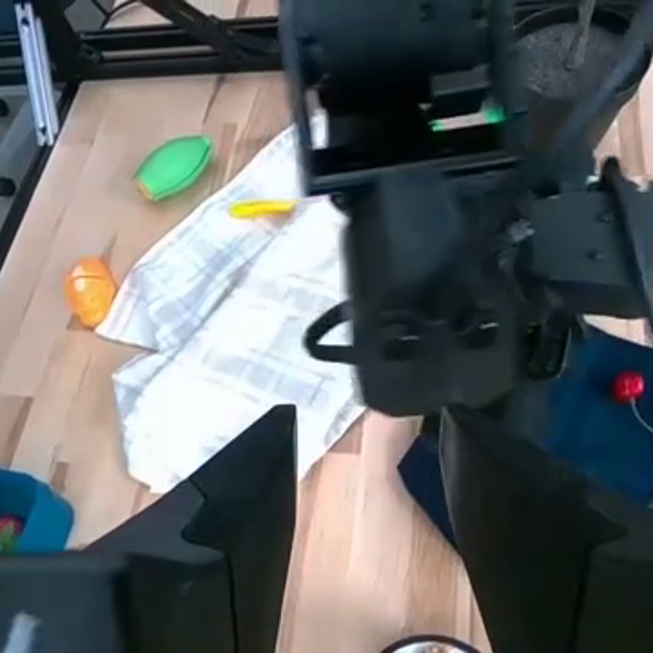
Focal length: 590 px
Q: Give the distance from the end effector fingertips to the red berry at x=630, y=381. In centimeters, please. Number only.
A: 40.5
